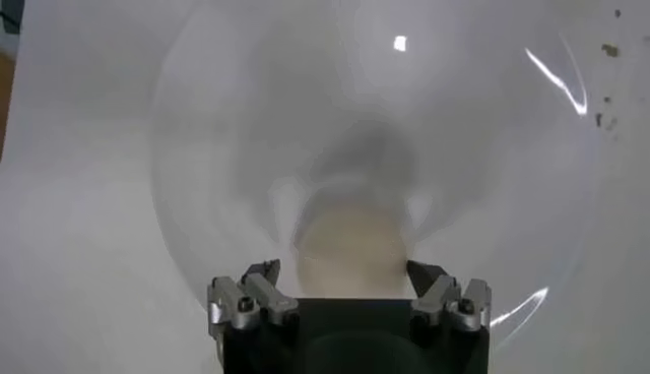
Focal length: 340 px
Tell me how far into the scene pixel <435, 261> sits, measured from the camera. 0.260 m
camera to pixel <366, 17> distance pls 0.246 m
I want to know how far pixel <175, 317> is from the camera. 0.250 m
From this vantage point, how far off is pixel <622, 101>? 0.271 m
